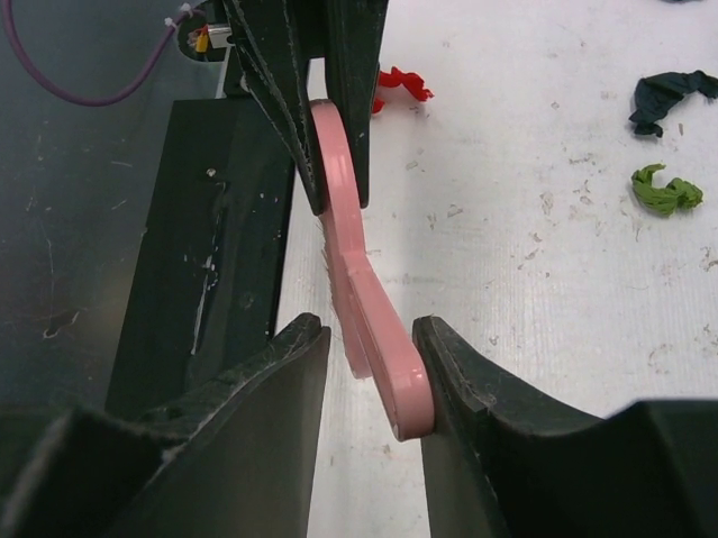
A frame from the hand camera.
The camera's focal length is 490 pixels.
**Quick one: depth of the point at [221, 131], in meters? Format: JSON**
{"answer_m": 0.486}

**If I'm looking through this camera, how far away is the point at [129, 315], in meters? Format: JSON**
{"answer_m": 0.435}

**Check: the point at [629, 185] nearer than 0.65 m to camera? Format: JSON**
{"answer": true}

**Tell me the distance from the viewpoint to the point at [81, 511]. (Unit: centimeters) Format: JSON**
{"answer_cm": 3.4}

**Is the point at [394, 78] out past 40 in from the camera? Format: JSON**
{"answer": false}

